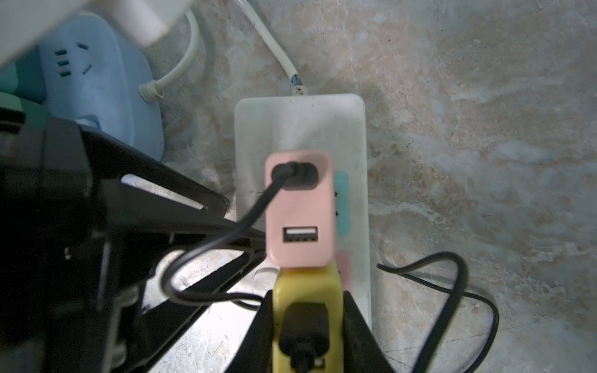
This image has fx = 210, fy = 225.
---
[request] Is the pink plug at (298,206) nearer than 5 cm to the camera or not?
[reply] no
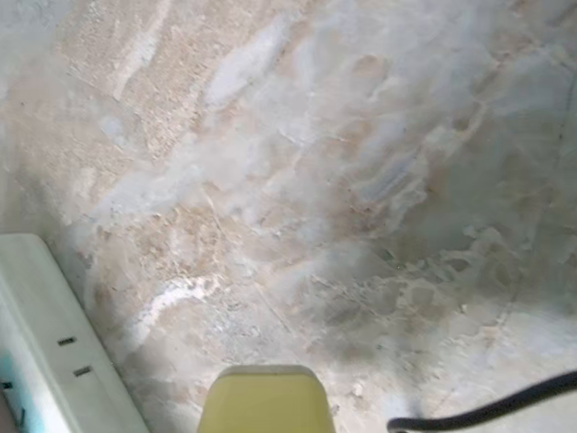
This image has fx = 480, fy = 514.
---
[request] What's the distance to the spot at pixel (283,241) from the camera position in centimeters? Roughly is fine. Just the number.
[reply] 16
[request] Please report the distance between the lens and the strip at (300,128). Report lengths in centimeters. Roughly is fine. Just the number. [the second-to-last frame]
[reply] 12
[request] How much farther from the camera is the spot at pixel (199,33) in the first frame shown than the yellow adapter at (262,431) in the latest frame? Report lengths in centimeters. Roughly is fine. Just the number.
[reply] 7
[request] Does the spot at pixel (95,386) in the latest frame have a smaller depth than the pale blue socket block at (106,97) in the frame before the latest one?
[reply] no
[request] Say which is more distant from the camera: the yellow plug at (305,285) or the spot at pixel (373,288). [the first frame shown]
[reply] spot at pixel (373,288)
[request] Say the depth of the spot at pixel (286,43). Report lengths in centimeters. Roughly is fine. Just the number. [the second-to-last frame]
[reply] 15
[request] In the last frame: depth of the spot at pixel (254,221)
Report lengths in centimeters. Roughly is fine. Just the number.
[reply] 16
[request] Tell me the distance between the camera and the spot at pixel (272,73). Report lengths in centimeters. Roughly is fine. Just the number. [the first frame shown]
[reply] 15
